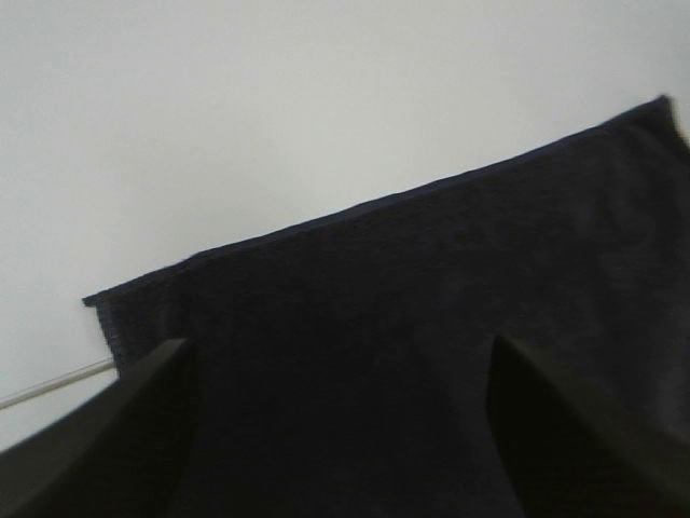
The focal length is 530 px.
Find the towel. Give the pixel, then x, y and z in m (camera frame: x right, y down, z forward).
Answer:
(431, 323), at (0.039, 0.039, 0.236)

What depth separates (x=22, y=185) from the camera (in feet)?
0.830

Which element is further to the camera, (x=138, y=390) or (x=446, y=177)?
(x=446, y=177)

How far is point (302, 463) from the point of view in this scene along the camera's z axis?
20.0cm

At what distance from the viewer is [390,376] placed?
0.221 meters

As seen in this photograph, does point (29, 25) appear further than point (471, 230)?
Yes

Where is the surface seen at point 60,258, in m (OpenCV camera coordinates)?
(-0.123, 0.010, 0.235)

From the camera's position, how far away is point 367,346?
22.7cm

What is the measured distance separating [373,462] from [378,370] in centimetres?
3.5

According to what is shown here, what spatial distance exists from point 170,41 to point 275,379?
0.215 metres

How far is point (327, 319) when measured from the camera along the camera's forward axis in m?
0.232

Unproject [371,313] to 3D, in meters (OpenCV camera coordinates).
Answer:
(0.013, 0.035, 0.235)

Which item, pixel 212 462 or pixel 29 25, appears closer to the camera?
pixel 212 462

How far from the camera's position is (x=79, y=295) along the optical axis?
0.744ft

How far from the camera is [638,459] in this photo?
0.236ft

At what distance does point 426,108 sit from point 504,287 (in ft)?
0.385

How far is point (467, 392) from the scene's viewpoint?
0.724 ft

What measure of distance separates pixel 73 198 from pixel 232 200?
0.073 m
